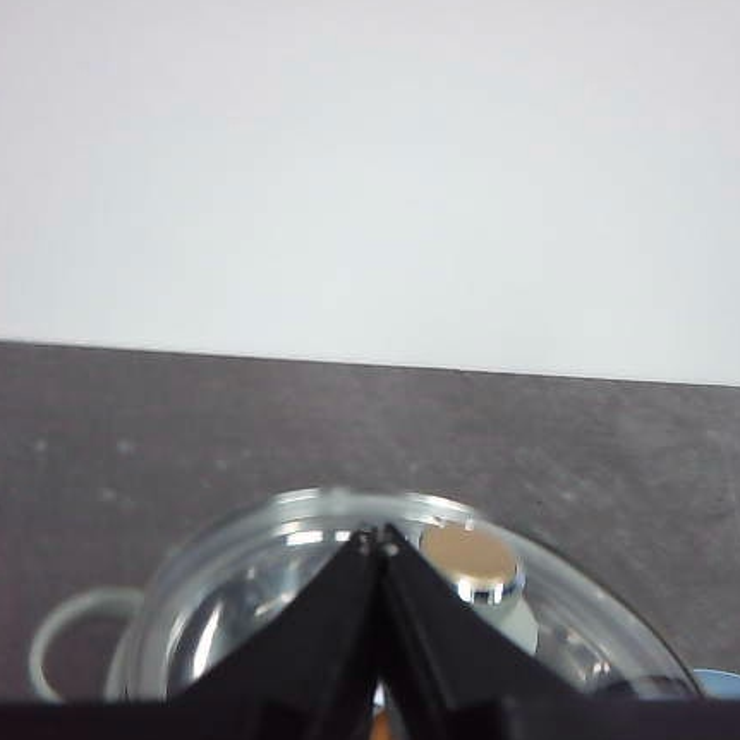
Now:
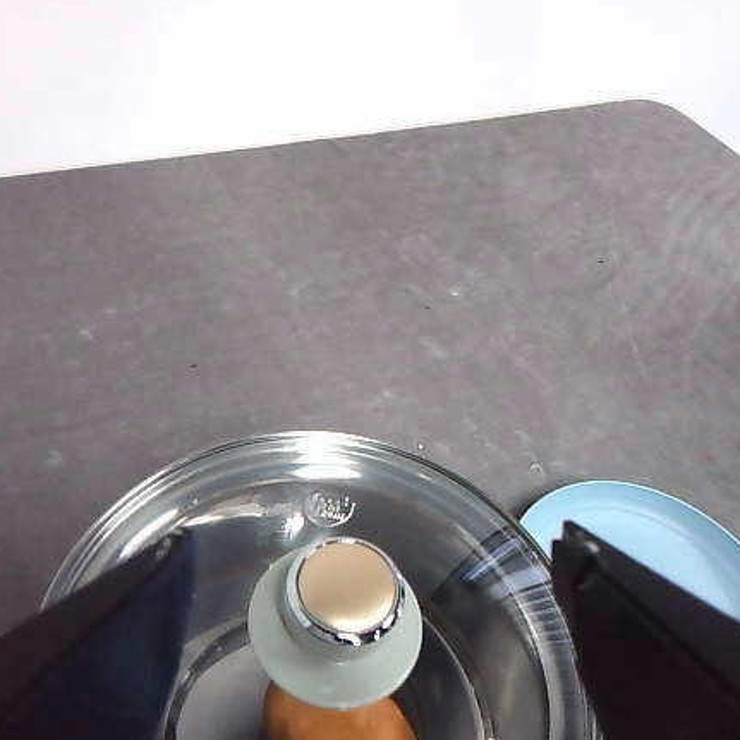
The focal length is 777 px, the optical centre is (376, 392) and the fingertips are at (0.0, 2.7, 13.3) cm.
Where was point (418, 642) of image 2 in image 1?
[530, 642]
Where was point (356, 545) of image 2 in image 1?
[477, 535]
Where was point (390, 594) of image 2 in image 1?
[505, 572]
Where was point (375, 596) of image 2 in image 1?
[492, 571]
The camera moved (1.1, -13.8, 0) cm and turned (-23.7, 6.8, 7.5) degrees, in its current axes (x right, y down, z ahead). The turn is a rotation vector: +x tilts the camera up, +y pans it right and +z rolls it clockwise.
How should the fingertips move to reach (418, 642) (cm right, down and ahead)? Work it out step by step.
In image 1: (530, 642)
Lens distortion: small
With the camera's turn undone = (530, 642) rotated by (23.7, -6.8, -7.5) degrees = (440, 296)
Disparity in y = 296 - 642 = -346 px
Pixels from centre = 296 - 392 = -96 px
Depth = (focal length * move down - pixels from centre * move ahead) / disparity = (777 * (-13.8) - (-96) * 0) / (-346) = (-10722.6 - 0) / (-346) = -10722.6 / (-346) = 31.0 cm
Right of the camera = (x - centre x) * depth / focal length = (418 - 376) * 31.0 / 777 = 1.7 cm
Down from the camera = (y - centre y) * depth / focal length = (642 - 392) * 31.0 / 777 = 10.0 cm
Offset = (right, down, depth) - fingertips = (1.7, 10.0, 31.0) - (0.0, 2.7, 13.3) = (1.7, 7.3, 17.7) cm
Between the fingers? no
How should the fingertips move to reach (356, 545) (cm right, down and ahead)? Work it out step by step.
In image 1: (477, 535)
Lens distortion: small
With the camera's turn undone = (477, 535) rotated by (23.7, -6.8, -7.5) degrees = (380, 201)
Disparity in y = 201 - 545 = -344 px
Pixels from centre = 201 - 392 = -191 px
Depth = (focal length * move down - pixels from centre * move ahead) / disparity = (777 * (-13.8) - (-191) * 0) / (-344) = (-10722.6 - 0) / (-344) = -10722.6 / (-344) = 31.2 cm
Right of the camera = (x - centre x) * depth / focal length = (356 - 376) * 31.2 / 777 = -0.8 cm
Down from the camera = (y - centre y) * depth / focal length = (545 - 392) * 31.2 / 777 = 6.1 cm
Offset = (right, down, depth) - fingertips = (-0.8, 6.1, 31.2) - (0.0, 2.7, 13.3) = (-0.8, 3.4, 17.9) cm
Between the fingers? no
